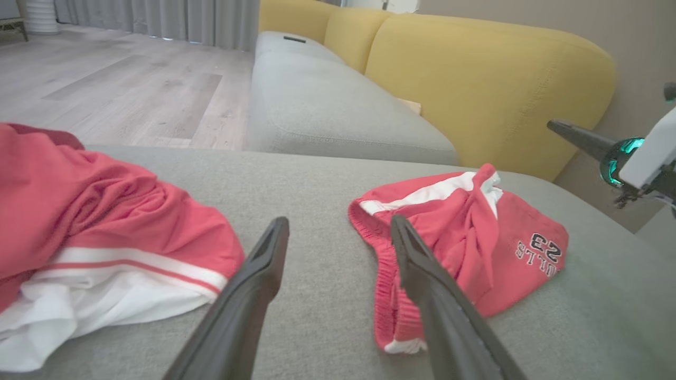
Distance of the red shorts near (464,264) from camera < 30 centimeters? Yes or no?
Yes

Say the depth of pixel (460,73). Report lengths in cm. Leave out the unit.
80.9

Is pixel (192,186) more in the foreground than pixel (101,252)? Yes or no?
No

Does the gap between the lens and pixel (355,245) exceed 47 centimeters? Yes or no?
No

Work out how far pixel (281,325) is from the camera's viewpoint. Report lengths in cm. Leave out the unit.
17.3

